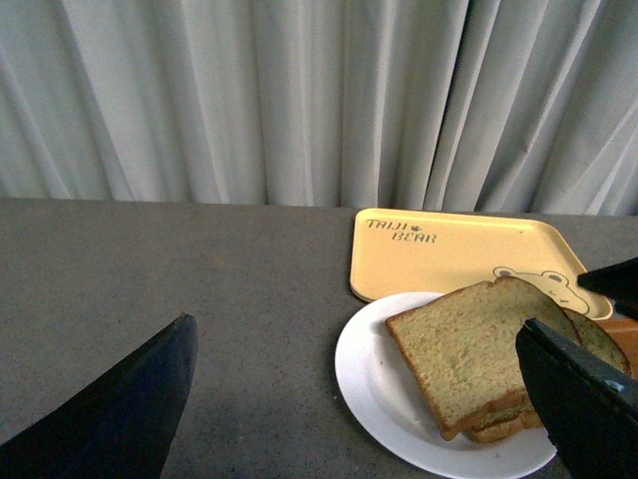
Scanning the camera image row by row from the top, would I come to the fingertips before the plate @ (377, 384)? yep
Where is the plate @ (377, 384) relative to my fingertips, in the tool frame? 4.5 centimetres to the right, 22.5 centimetres down and 17.5 centimetres forward
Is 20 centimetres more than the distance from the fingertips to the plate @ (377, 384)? nope
